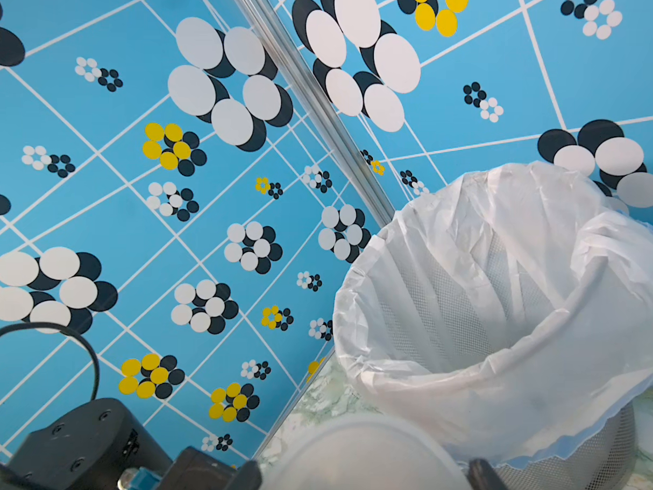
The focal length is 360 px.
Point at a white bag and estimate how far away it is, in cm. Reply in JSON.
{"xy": [521, 306], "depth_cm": 43.2}
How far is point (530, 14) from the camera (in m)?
0.436
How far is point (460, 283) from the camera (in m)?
0.426
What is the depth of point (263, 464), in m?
0.658
